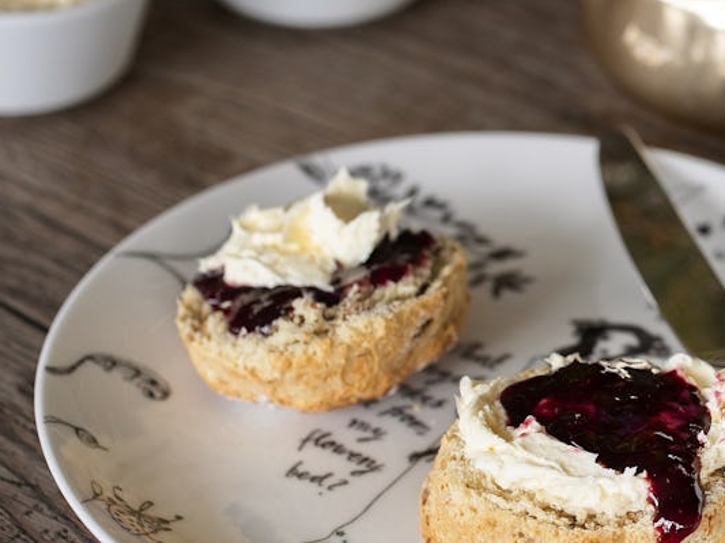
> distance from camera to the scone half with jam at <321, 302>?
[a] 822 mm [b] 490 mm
[b]
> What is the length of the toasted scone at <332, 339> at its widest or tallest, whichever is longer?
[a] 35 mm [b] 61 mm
[b]
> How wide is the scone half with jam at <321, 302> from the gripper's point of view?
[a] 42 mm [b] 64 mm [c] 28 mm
[b]
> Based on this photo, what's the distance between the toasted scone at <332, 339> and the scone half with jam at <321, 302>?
10 mm.
